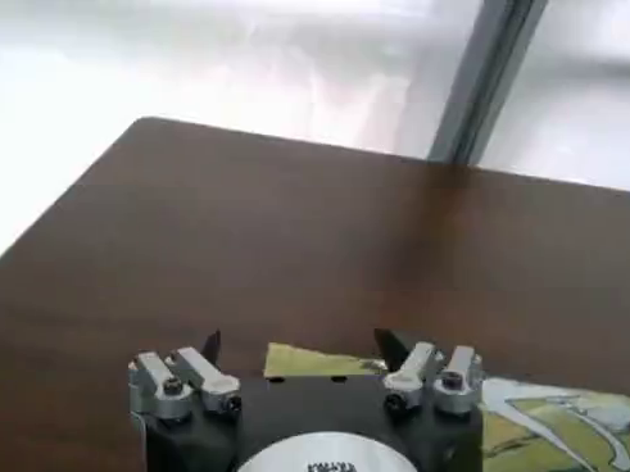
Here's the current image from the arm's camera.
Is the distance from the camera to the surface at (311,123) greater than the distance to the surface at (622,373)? yep
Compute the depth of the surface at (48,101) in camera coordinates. around 28.7 in
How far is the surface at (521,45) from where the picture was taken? around 28.1 in
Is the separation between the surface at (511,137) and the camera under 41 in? yep
